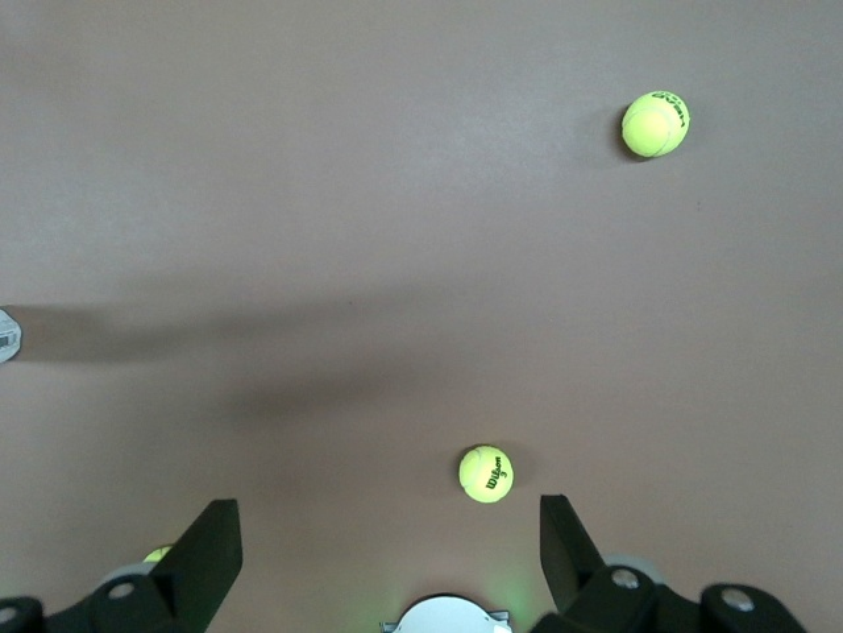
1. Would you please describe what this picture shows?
It shows a plain greyish-brown surface with bright yellow-green tennis balls on it, one of them mostly hidden, along with black gripper fingers at the bottom and partly visible white objects at the left and bottom edges.
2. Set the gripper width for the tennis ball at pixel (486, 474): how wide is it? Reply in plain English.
The physical width of the tennis ball at pixel (486, 474) comes out to 7 centimetres.
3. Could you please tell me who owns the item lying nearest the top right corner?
I'm sorry, but the photo can't show who owns it.
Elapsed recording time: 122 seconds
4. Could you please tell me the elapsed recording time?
122 seconds
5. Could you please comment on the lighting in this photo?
The lighting is soft and somewhat dim, with blurry shadows falling across the surface.
